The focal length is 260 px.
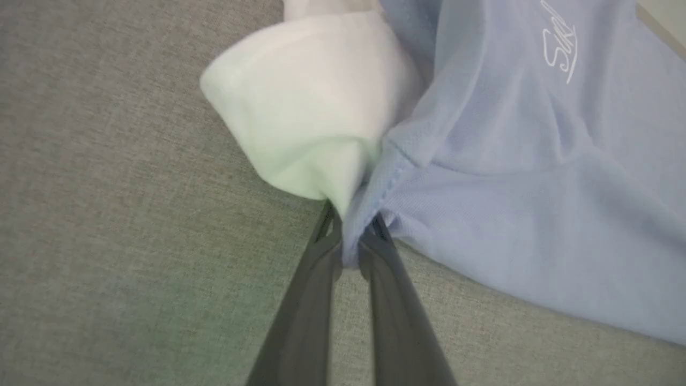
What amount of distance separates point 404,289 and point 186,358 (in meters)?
0.095

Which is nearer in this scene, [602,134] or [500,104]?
[500,104]

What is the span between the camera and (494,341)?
0.137 m

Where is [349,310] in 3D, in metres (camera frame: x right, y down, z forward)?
(0.003, 0.057, 0.118)

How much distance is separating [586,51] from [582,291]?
0.168 meters

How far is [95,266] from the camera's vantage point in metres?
0.095

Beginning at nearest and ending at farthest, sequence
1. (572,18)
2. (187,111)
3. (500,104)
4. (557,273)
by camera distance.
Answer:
(187,111) < (500,104) < (557,273) < (572,18)

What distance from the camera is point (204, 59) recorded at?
0.113 meters

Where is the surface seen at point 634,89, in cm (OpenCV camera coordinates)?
(22.7, -7.3, 19.1)

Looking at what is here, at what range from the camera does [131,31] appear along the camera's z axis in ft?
0.352

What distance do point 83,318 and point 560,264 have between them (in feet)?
0.774

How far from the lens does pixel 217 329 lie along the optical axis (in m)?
0.104

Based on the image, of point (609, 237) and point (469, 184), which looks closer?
point (469, 184)

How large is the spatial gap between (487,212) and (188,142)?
0.493ft

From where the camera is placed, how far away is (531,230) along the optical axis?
150 mm

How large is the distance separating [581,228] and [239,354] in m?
0.205

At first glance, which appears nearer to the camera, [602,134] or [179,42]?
[179,42]

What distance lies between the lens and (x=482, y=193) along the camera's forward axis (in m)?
0.142

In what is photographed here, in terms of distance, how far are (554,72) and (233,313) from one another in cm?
23.0

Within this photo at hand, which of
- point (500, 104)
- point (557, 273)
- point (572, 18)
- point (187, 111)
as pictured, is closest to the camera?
point (187, 111)

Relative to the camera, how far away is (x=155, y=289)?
3.92 inches

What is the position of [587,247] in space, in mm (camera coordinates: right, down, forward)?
(156, 41, 161)

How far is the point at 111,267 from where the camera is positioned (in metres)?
0.096
